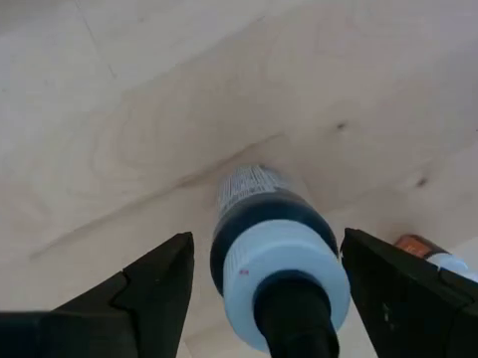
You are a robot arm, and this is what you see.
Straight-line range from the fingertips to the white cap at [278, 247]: 40 mm.
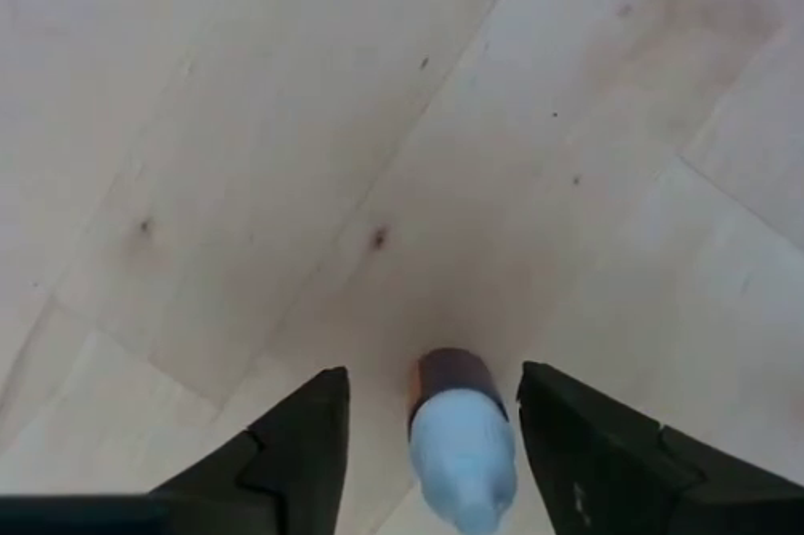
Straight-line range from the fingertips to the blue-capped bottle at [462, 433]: 25 mm.
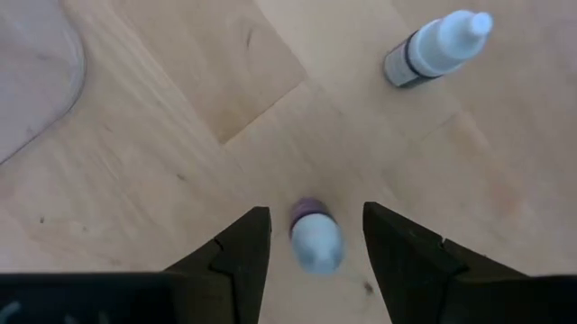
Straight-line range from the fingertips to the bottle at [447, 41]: 69 mm.
